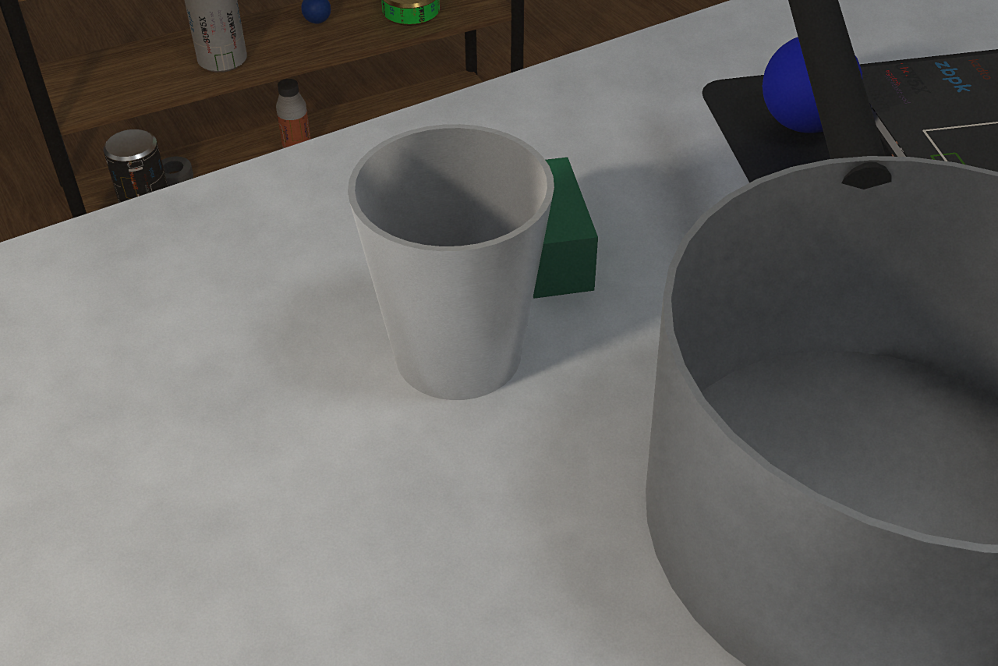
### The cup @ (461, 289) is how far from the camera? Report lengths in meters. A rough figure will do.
0.49

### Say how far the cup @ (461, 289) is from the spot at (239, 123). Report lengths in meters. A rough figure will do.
1.51

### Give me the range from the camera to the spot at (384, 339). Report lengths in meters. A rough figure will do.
0.58

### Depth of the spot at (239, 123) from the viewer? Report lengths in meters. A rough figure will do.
1.91

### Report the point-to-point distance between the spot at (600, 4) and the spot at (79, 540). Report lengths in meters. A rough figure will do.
1.85

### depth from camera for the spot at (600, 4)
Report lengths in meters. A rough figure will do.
2.17

